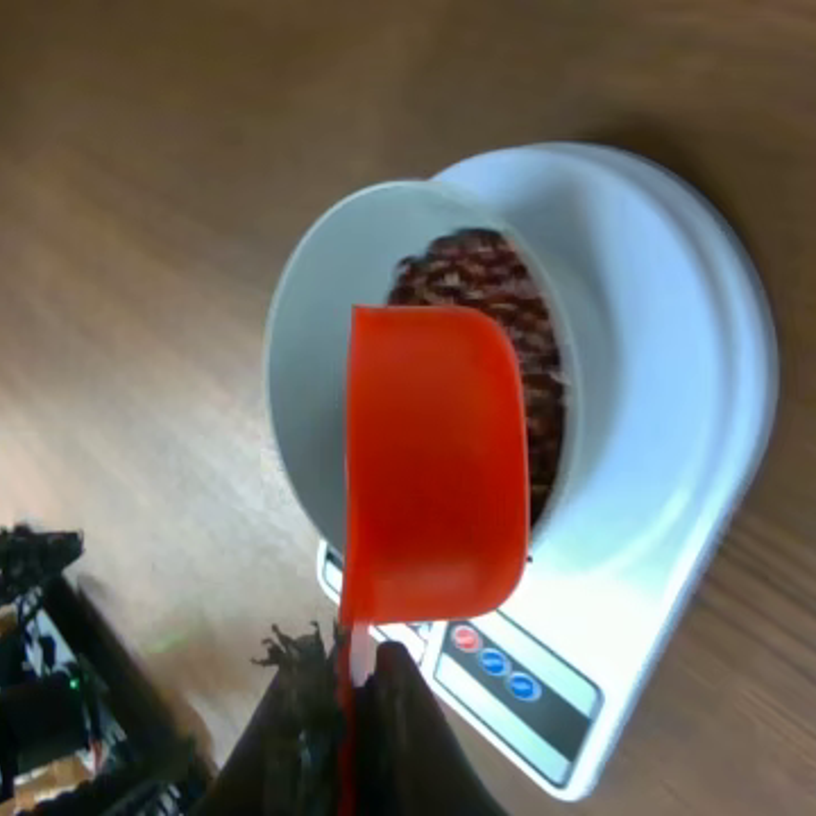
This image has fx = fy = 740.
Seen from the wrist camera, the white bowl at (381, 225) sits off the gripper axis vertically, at 1in up.
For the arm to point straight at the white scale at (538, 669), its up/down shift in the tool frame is 5in down.
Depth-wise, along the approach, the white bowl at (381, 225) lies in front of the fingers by 6in.
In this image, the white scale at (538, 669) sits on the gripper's right.
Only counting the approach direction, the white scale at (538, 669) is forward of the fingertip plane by 5in.
